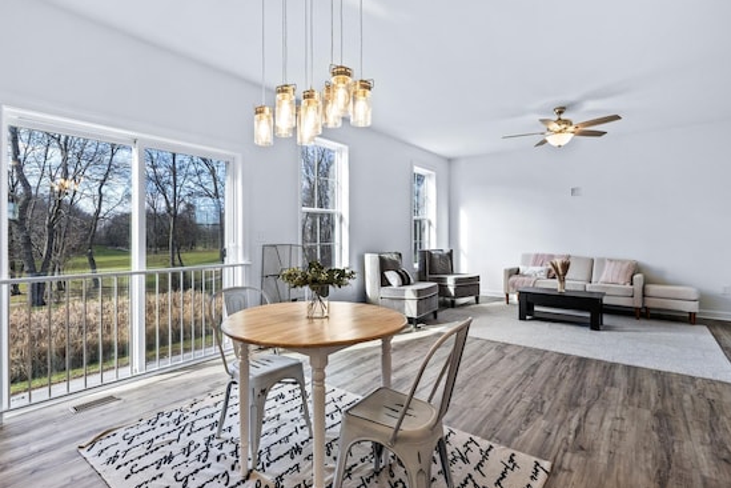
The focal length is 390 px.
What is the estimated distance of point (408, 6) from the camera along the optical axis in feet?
8.89

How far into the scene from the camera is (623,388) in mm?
3171

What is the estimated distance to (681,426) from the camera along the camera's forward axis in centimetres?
257

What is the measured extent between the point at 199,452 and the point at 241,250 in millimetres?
2103

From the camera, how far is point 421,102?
4726mm

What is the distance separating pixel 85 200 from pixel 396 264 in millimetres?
3843

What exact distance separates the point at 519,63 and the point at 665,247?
13.9 ft

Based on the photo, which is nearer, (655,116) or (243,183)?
(243,183)

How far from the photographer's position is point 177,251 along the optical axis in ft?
11.6

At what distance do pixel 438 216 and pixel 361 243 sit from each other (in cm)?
260

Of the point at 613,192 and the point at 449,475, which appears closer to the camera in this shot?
the point at 449,475

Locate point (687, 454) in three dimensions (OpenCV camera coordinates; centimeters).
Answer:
(176, 115, 225)

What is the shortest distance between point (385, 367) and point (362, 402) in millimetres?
398

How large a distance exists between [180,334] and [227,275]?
0.68 meters

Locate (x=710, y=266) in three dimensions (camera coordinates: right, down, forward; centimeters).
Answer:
(488, 31, 578)

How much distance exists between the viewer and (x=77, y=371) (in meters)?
2.97

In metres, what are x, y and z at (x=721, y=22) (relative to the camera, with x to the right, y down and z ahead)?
(2.63, -1.64, 2.98)

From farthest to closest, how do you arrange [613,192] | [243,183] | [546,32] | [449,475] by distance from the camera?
[613,192] → [243,183] → [546,32] → [449,475]

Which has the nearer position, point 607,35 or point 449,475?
point 449,475

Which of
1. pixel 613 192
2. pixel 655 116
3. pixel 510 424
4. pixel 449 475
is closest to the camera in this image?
pixel 449 475

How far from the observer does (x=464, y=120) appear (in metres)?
5.50

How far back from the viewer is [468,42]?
3.25m

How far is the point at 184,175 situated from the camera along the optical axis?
11.8ft
